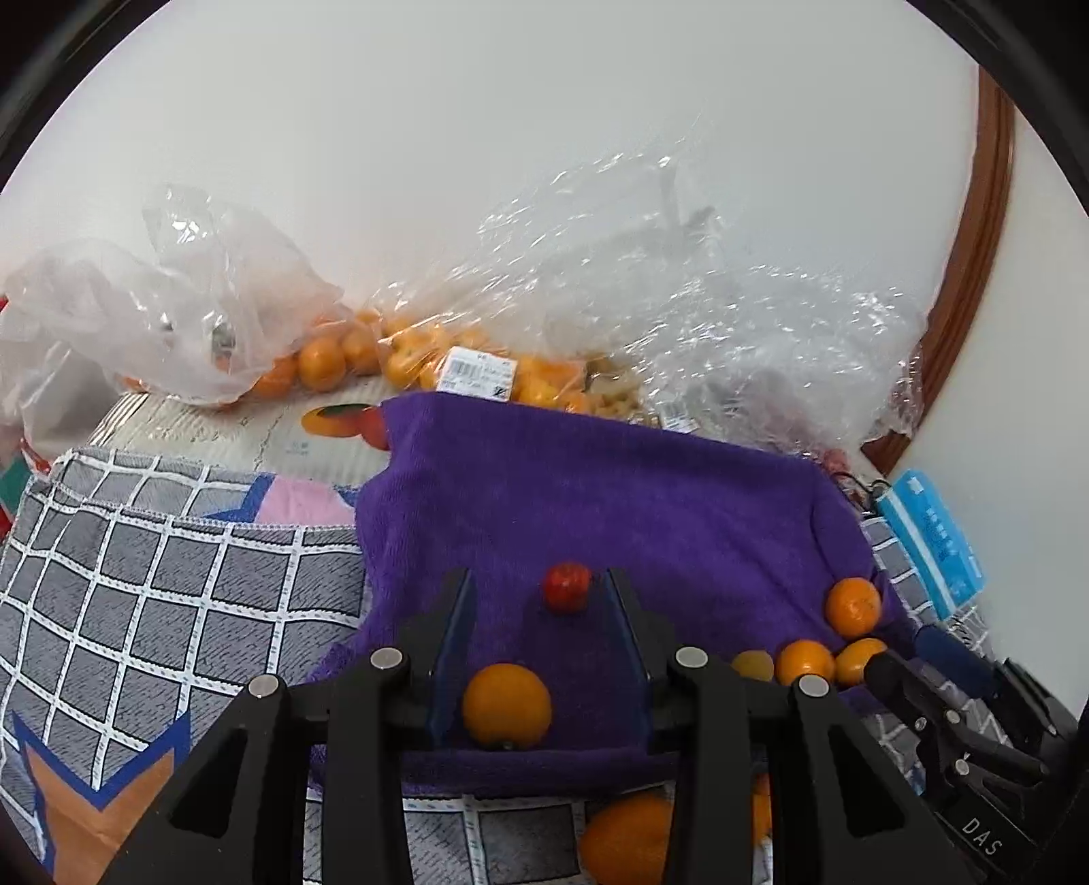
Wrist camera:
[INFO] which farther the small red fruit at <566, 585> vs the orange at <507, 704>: small red fruit
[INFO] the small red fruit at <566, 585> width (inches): 0.8
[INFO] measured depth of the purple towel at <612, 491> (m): 0.272
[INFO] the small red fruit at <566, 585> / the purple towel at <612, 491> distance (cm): 10.2
